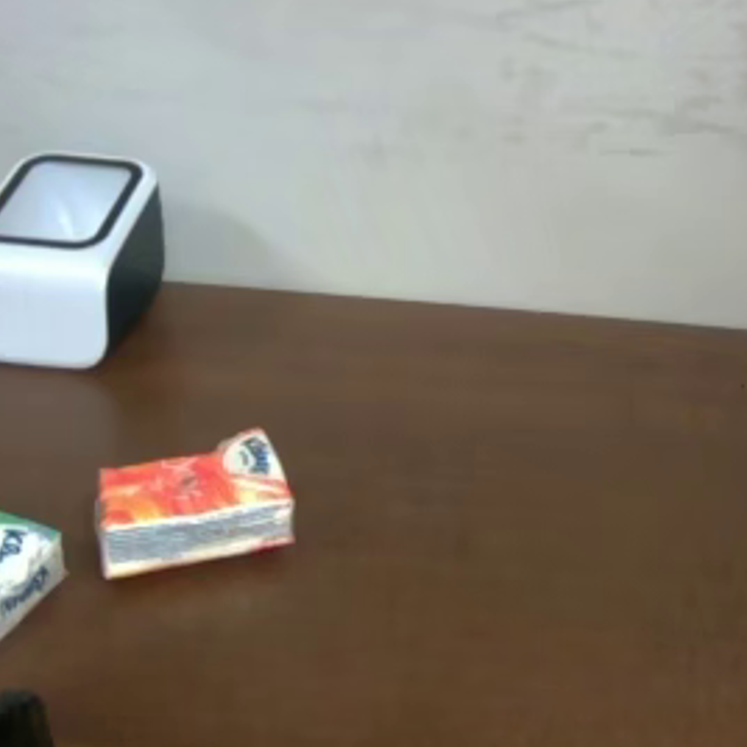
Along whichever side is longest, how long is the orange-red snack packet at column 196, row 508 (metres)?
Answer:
Best guess, 0.071 m.
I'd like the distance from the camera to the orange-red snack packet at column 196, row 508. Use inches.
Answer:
Approximately 14.0 in.
